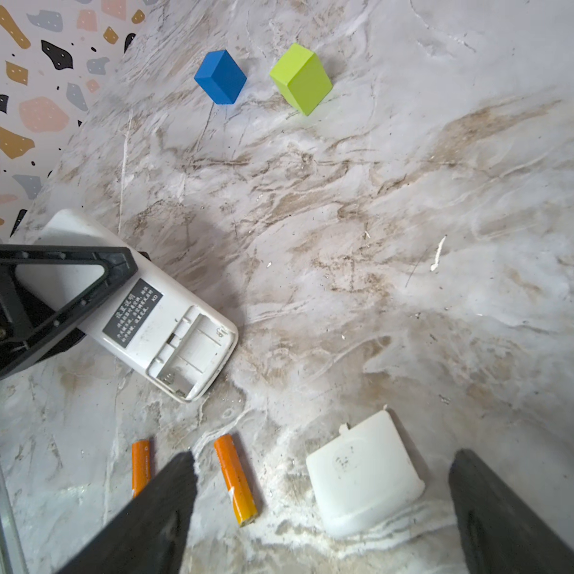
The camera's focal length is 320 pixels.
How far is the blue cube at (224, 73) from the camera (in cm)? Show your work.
True size ~ 3.8 cm
Edges: (205, 91), (236, 64)
Size in pixels = sqrt((236 - 205)**2 + (91 - 64)**2) = 41 px
Distance from the camera = focal length * true size / size in pixels = 320 * 3.8 / 41 = 29.7 cm
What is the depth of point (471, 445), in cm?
13.3
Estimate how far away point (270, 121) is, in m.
0.276
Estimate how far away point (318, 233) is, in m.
0.210
